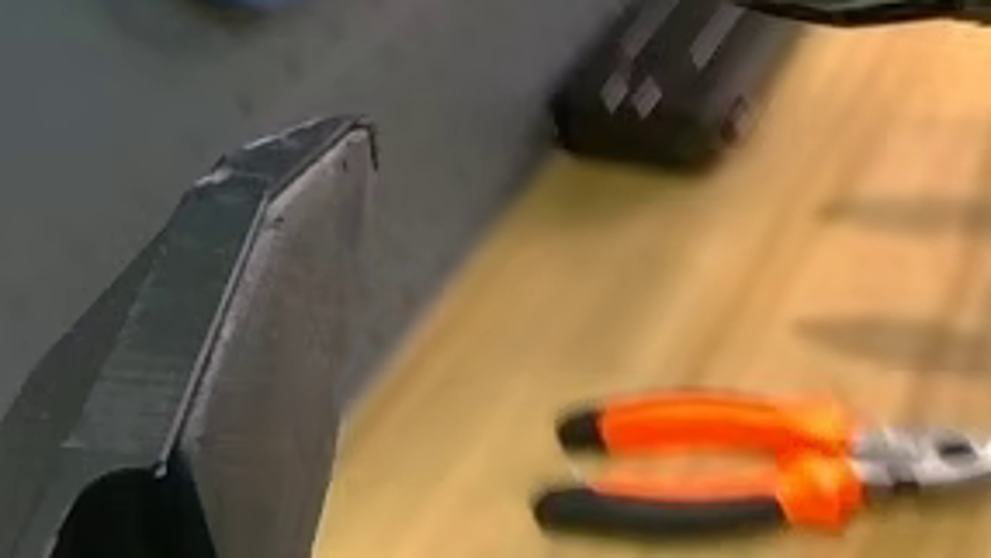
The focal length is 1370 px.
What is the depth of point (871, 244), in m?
0.548
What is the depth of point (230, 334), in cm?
9.1
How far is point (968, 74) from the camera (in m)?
0.645
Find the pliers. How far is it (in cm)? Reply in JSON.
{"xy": [829, 466], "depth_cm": 43.3}
